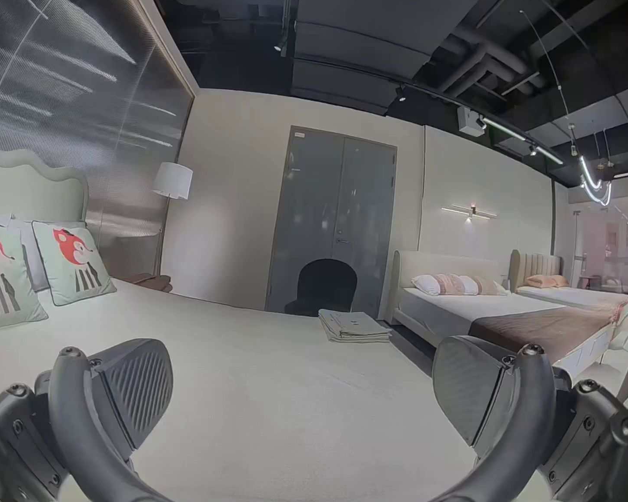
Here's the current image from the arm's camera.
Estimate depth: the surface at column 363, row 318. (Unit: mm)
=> 1320mm or so.
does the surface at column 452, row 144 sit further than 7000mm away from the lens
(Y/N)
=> N
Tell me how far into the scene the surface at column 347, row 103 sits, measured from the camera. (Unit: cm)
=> Close to 281.2cm.
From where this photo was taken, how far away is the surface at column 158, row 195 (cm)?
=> Maybe 237.8cm.
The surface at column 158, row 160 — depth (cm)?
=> Roughly 220.5cm from the viewpoint.
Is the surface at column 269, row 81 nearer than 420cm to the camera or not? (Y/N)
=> Y
